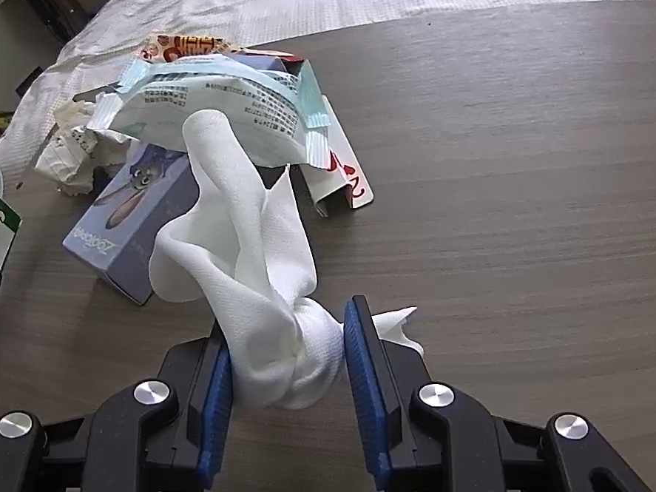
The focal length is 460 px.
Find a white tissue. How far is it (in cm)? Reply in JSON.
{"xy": [251, 262], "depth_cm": 11.0}
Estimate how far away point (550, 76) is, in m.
0.211
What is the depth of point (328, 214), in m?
0.203
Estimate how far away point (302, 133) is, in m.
0.201
